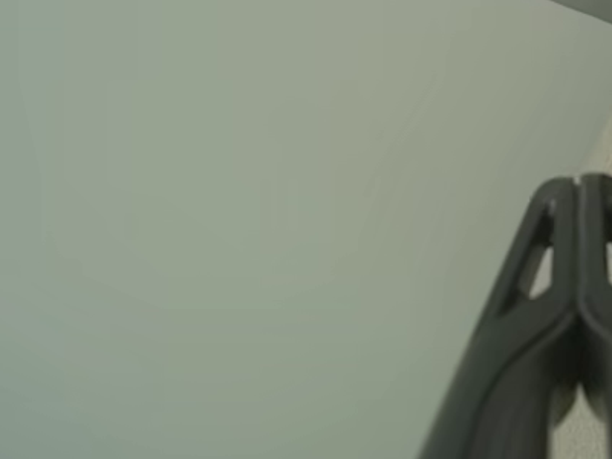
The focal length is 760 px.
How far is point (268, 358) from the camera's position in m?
0.98

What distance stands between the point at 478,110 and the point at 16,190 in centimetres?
47.9

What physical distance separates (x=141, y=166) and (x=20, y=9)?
0.594 ft

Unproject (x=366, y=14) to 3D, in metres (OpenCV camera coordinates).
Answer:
(0.053, -0.201, 0.713)

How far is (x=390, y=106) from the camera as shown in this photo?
764 millimetres

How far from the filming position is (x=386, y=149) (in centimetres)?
79.2

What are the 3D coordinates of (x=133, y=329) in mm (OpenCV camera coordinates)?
(-185, 111, 984)

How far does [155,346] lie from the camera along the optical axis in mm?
995

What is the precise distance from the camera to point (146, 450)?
3.616 ft

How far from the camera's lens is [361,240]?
864 millimetres

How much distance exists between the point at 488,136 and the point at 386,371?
34.8 centimetres

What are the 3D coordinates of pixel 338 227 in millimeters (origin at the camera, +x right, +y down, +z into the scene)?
(37, -2, 857)

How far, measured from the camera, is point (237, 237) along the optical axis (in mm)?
886

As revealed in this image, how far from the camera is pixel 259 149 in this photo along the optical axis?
2.680 ft

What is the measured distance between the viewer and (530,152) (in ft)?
2.51

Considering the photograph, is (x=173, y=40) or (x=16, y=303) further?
(x=16, y=303)

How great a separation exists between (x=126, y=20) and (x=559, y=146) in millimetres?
432

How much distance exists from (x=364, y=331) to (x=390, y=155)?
0.801ft

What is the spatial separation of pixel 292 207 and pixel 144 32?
0.743ft
